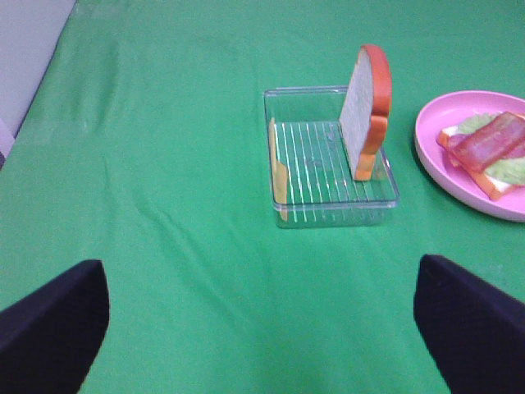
**Operator question: is the bread slice seen at x=363, y=119 to the gripper's left in this view? True or false?**
False

**How far should I advance the hand so its fingertips are level with the bread slice seen at x=363, y=119? Roughly is fine.**
Approximately 34 cm

